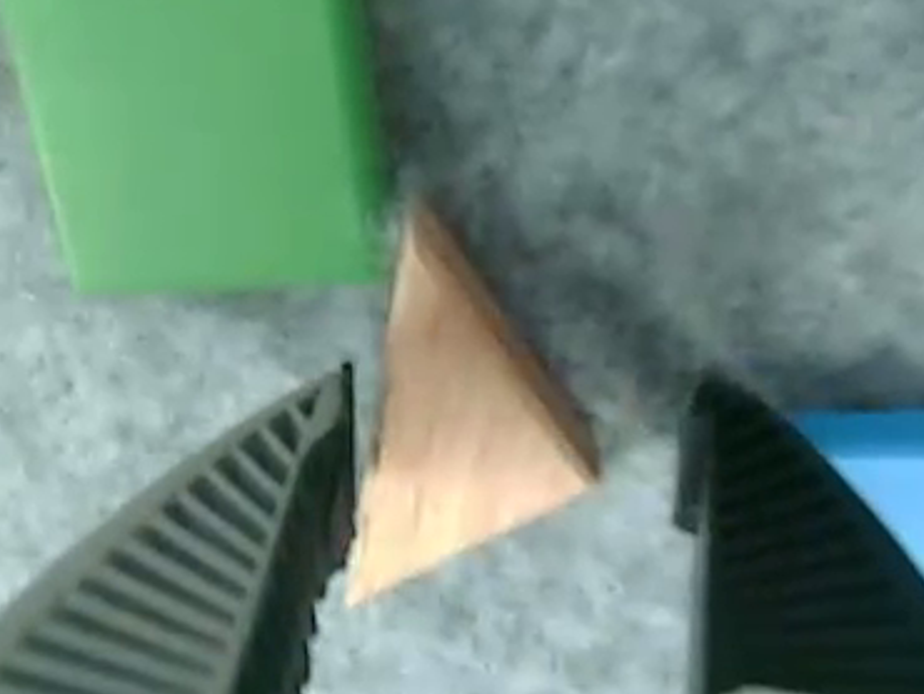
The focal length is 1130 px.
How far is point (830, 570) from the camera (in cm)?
8.7
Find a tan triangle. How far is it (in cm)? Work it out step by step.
Location: (460, 428)
Opposite edges: (386, 402), (594, 434)
Apparent size = √((594 - 386)² + (434 - 402)²) = 210 px
Real size ≈ 2.1 cm
Depth = focal length × real size / apparent size = 1130 × 2.1 / 210 = 11.3 cm
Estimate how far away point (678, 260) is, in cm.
10.6
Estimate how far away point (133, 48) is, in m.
0.10
